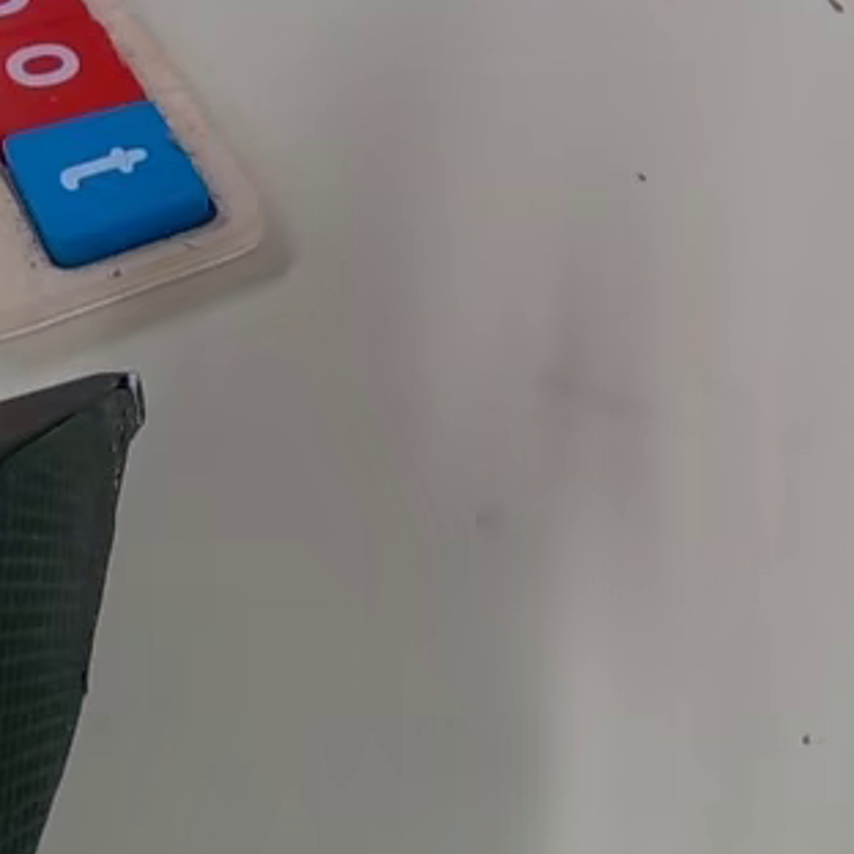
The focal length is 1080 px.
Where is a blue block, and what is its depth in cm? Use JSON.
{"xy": [108, 184], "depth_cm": 19.7}
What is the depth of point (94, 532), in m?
0.09
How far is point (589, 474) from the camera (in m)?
0.20
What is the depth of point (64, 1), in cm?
22.7
